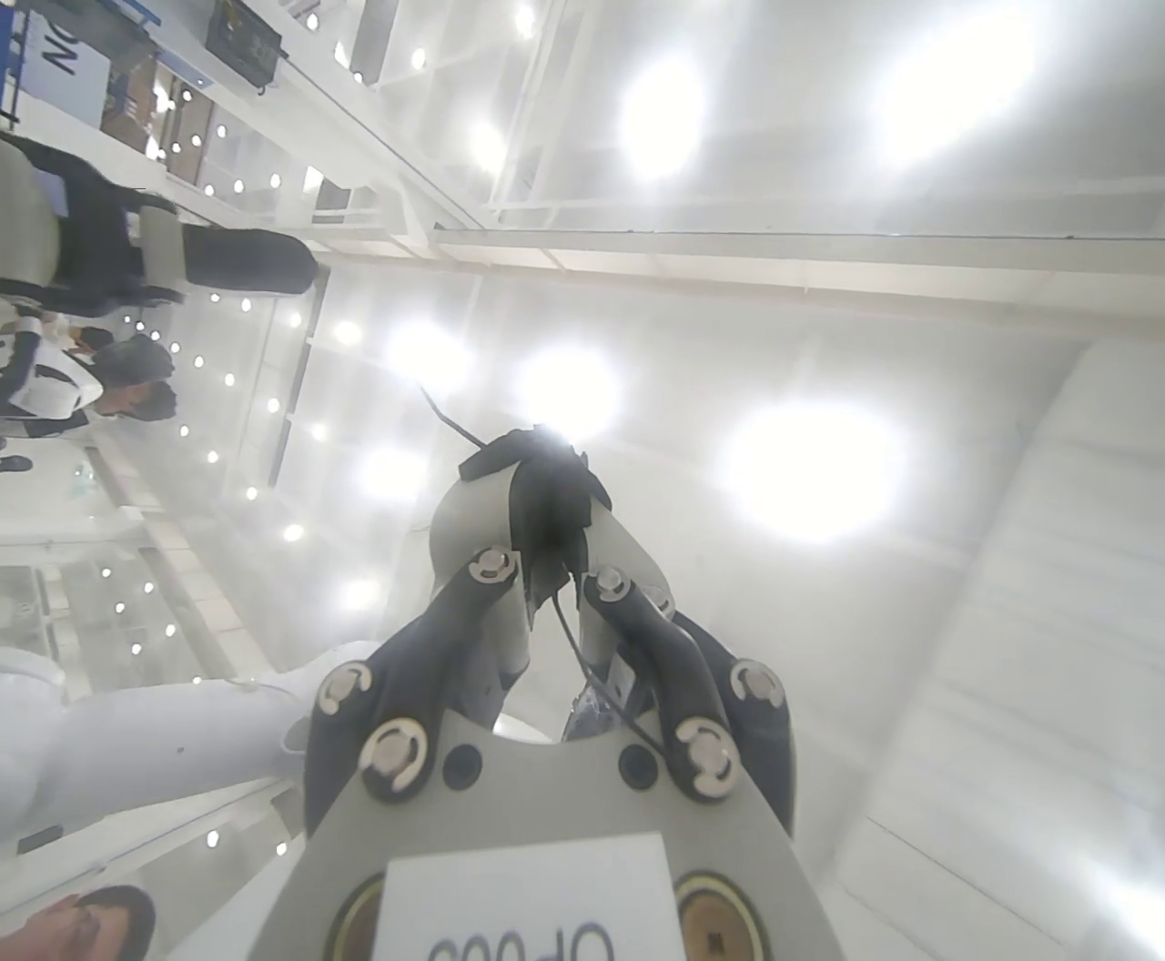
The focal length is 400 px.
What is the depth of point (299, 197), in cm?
543.2
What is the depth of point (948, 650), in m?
3.928
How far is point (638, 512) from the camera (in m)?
4.747
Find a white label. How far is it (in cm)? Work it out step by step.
Location: (601, 899)
Edge pixels: (383, 897), (673, 897)
Span in the image = 673 − 383 = 290 px
Real span ≈ 3.5 cm
Distance = focal length × real span / span in the image = 400 × 3.5 / 290 = 4.8 cm
